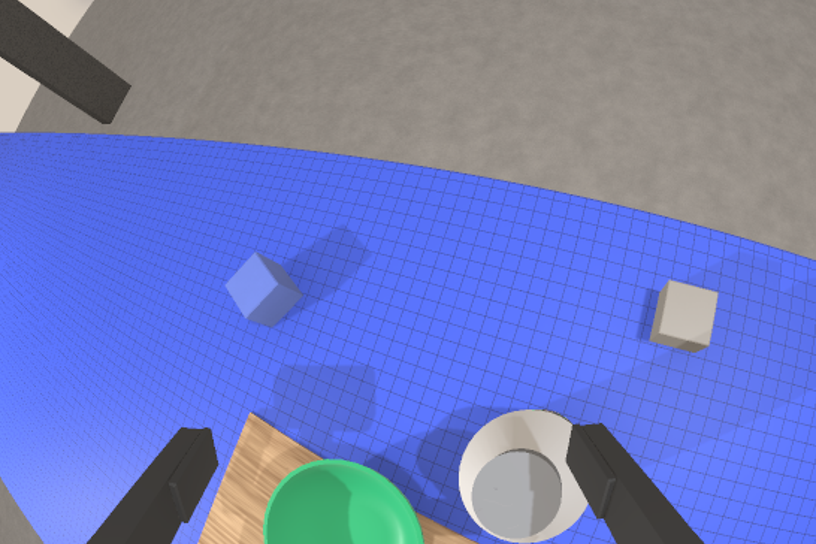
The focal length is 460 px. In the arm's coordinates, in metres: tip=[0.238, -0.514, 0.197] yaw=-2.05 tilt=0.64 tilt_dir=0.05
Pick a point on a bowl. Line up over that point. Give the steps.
Bowl: at (344, 541)
Where the gripper would land if lowered straight down: (495, 428)
Gap right in the picture ~ -0.102 m
Gap up in the picture ~ -0.080 m
Picture right, in the arm's axes = (cos(yaw), sin(yaw)) = (cos(-2.05), sin(-2.05)) = (-0.461, -0.887)
Picture up, in the arm's axes = (-sin(yaw), cos(yaw)) = (0.887, -0.461)
Move = gap right * picture right + gap up * picture up = -0.102 * (-0.461, -0.887) + (-0.080) * (0.887, -0.461) = (-0.024, 0.127) m
New position = tip + move = (0.238, -0.514) + (-0.024, 0.127) = (0.214, -0.387) m
Length of the move = sqrt((-0.024)**2 + 0.127**2) = 0.129 m
Lined up to begin with (within 0.02 m)? 0.129 >= 0.02, so no
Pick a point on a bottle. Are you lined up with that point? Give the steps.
Bottle: at (522, 477)
Where the gripper would land if lowered straight down: (495, 428)
Gap right in the picture ~ 0.029 m
Gap up in the picture ~ -0.012 m
Picture right, in the arm's axes = (cos(yaw), sin(yaw)) = (cos(-2.05), sin(-2.05)) = (-0.461, -0.887)
Picture up, in the arm's axes = (-sin(yaw), cos(yaw)) = (0.887, -0.461)
Move = gap right * picture right + gap up * picture up = 0.029 * (-0.461, -0.887) + (-0.012) * (0.887, -0.461) = (-0.024, -0.020) m
New position = tip + move = (0.238, -0.514) + (-0.024, -0.020) = (0.214, -0.534) m
Length of the move = sqrt((-0.024)**2 + (-0.020)**2) = 0.031 m
Lined up (within 0.02 m)? 0.031 >= 0.02, so no
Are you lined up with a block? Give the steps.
Block: at (685, 317)
Where the gripper would land if lowered straight down: (495, 428)
Gap right in the picture ~ 0.118 m
Gap up in the picture ~ 0.052 m
Picture right, in the arm's axes = (cos(yaw), sin(yaw)) = (cos(-2.05), sin(-2.05)) = (-0.461, -0.887)
Picture up, in the arm's axes = (-sin(yaw), cos(yaw)) = (0.887, -0.461)
Move = gap right * picture right + gap up * picture up = 0.118 * (-0.461, -0.887) + 0.052 * (0.887, -0.461) = (-0.008, -0.129) m
New position = tip + move = (0.238, -0.514) + (-0.008, -0.129) = (0.230, -0.643) m
Length of the move = sqrt((-0.008)**2 + (-0.129)**2) = 0.129 m
Lined up (within 0.02 m)? 0.129 >= 0.02, so no
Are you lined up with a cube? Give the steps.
Cube: at (263, 290)
Where the gripper would land if lowered straight down: (495, 428)
Gap right in the picture ~ -0.152 m
Gap up in the picture ~ 0.097 m
Picture right, in the arm's axes = (cos(yaw), sin(yaw)) = (cos(-2.05), sin(-2.05)) = (-0.461, -0.887)
Picture up, in the arm's axes = (-sin(yaw), cos(yaw)) = (0.887, -0.461)
Move = gap right * picture right + gap up * picture up = -0.152 * (-0.461, -0.887) + 0.097 * (0.887, -0.461) = (0.156, 0.090) m
New position = tip + move = (0.238, -0.514) + (0.156, 0.090) = (0.394, -0.424) m
Length of the move = sqrt(0.156**2 + 0.090**2) = 0.180 m
Lined up (within 0.02 m)? 0.180 >= 0.02, so no
